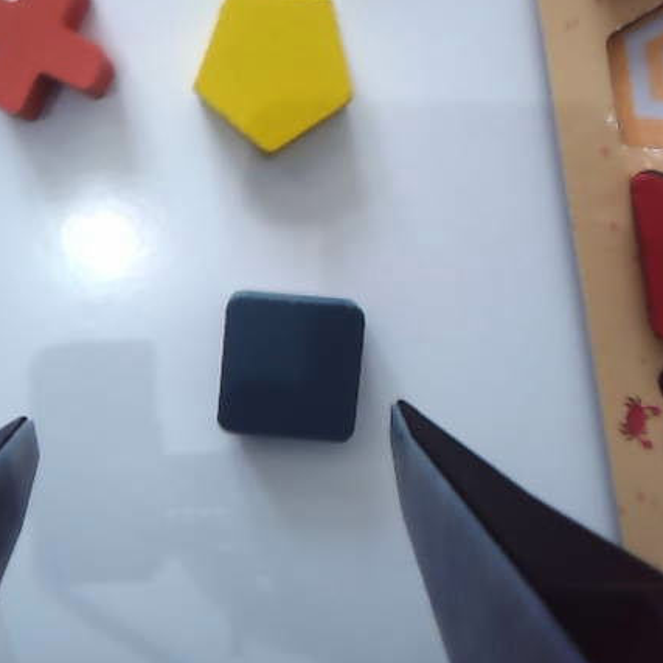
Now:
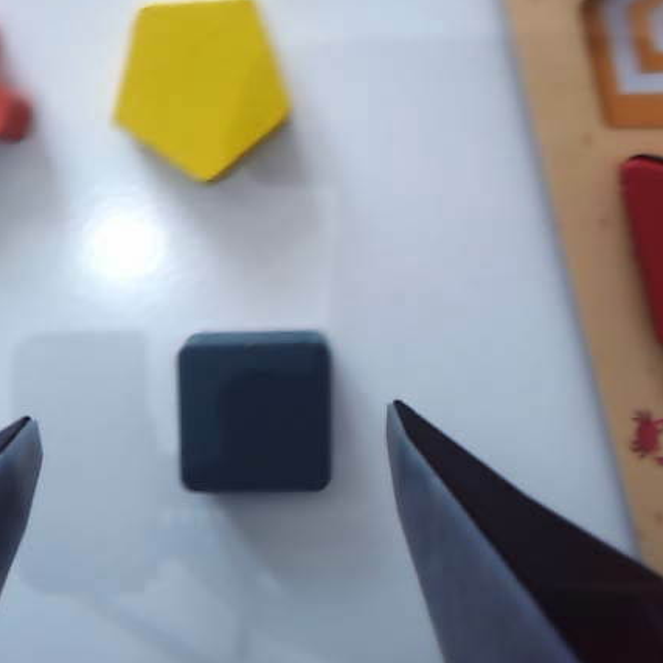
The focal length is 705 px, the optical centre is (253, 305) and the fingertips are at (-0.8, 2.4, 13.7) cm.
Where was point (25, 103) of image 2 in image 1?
[112, 64]
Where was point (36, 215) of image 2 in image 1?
[108, 166]
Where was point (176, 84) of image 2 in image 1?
[254, 63]
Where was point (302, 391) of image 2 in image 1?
[337, 348]
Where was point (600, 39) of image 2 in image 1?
[621, 69]
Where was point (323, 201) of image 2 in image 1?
[370, 186]
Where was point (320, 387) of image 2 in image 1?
[354, 345]
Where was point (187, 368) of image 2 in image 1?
[234, 318]
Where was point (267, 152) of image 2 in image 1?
[324, 135]
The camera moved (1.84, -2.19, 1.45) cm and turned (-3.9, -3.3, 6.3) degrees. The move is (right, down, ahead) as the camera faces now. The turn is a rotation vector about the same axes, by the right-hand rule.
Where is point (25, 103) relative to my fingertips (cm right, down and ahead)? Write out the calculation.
In image 1: (112, 64)
Lens distortion: small
Corrected for the turn = (112, 64) rotated by (3.9, 3.3, -6.3) degrees = (122, 27)
Shift in x = 122 − 25 = 97 px
Pixels from centre = 122 − 253 = -131 px
Depth = (focal length × move right − pixels from centre × move ahead) / shift = (705 × 1.84 − (-131) × 1.45) / 97 = (1297.2 − (-189.95)) / 97 = 1487.15 / 97 = 15.3 cm
Right of the camera = (x − centre x) × depth / focal length = (25 − 253) × 15.3 / 705 = -4.9 cm
Down from the camera = (y − centre y) × depth / focal length = (103 − 305) × 15.3 / 705 = -4.4 cm
From the fingertips = (right, down, depth) − fingertips = (-4.9, -4.4, 15.3) − (-0.8, 2.4, 13.7) = (-4.1, -6.8, 1.6) cm
Between the fingers? no
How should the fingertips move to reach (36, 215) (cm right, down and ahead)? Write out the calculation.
In image 1: (108, 166)
Lens distortion: small
Corrected for the turn = (108, 166) rotated by (3.9, 3.3, -6.3) degrees = (131, 132)
Shift in x = 131 − 36 = 95 px
Pixels from centre = 131 − 253 = -122 px
Depth = (focal length × move right − pixels from centre × move ahead) / shift = (705 × 1.84 − (-122) × 1.45) / 95 = (1297.2 − (-176.9)) / 95 = 1474.1 / 95 = 15.5 cm
Right of the camera = (x − centre x) × depth / focal length = (36 − 253) × 15.5 / 705 = -4.8 cm
Down from the camera = (y − centre y) × depth / focal length = (215 − 305) × 15.5 / 705 = -2.0 cm
From the fingertips = (right, down, depth) − fingertips = (-4.8, -2.0, 15.5) − (-0.8, 2.4, 13.7) = (-4.0, -4.4, 1.8) cm
Between the fingers? no
